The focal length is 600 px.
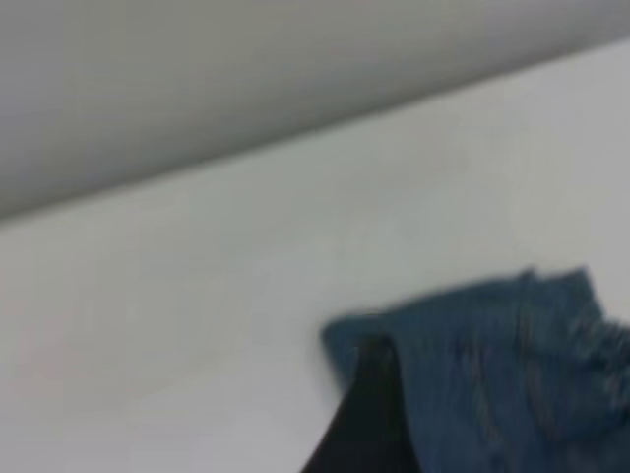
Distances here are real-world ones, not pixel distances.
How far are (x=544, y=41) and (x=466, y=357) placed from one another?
2.020ft

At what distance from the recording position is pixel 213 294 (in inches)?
22.47

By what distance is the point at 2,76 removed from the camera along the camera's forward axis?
551mm

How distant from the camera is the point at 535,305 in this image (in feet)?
1.832

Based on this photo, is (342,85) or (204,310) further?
(342,85)

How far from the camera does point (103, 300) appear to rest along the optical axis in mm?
558

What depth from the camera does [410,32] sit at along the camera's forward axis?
0.769 m

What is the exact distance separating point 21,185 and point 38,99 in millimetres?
112

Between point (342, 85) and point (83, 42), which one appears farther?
point (342, 85)

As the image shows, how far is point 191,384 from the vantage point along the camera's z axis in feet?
1.705

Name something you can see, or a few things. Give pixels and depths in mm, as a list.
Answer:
- pants [492, 374]: 515 mm

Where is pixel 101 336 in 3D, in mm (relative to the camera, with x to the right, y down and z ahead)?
(-194, 82, 538)

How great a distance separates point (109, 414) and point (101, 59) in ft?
1.088

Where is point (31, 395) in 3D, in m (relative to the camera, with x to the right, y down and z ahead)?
(-0.239, 0.126, 0.503)

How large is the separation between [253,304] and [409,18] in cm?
41.9

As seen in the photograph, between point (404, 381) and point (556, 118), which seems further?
point (556, 118)

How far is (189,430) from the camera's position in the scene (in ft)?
1.634

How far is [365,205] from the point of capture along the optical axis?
0.645 m
